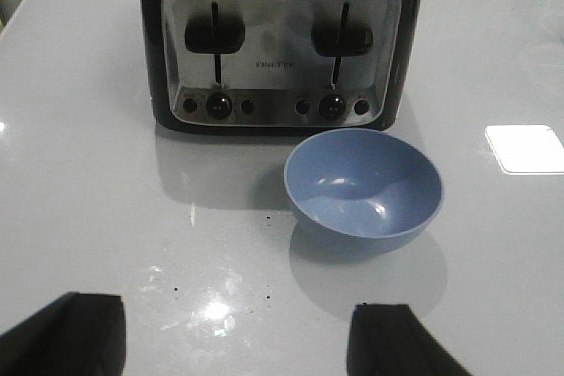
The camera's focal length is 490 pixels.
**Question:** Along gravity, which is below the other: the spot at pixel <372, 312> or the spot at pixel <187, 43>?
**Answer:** The spot at pixel <187, 43>.

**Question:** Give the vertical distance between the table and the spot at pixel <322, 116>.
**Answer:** Approx. 4.2 centimetres.

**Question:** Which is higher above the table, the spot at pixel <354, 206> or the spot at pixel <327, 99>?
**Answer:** The spot at pixel <327, 99>.

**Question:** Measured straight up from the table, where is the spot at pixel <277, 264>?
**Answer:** Approx. 0.0 centimetres.

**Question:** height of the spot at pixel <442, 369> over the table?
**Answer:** Approx. 26.5 centimetres.

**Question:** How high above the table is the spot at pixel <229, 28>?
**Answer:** Approx. 12.9 centimetres.

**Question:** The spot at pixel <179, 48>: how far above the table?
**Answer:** Approx. 10.8 centimetres.

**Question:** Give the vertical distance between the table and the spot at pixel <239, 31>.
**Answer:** Approx. 12.8 centimetres.

